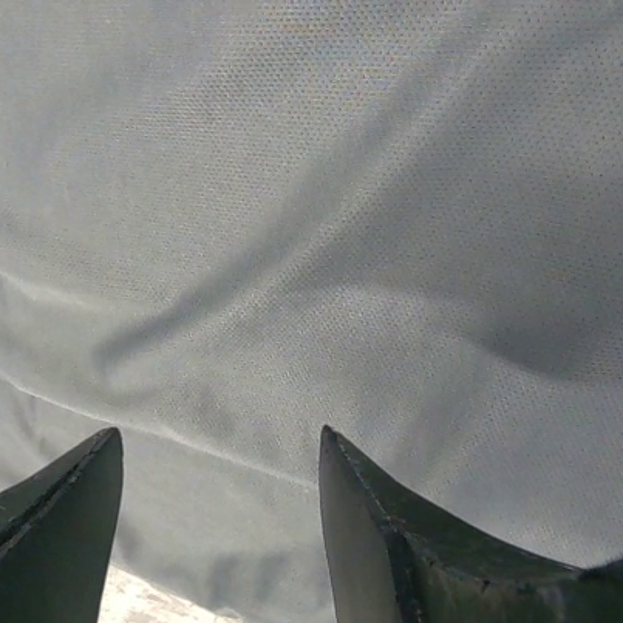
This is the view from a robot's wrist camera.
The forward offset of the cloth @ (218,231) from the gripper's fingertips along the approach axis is 3in.
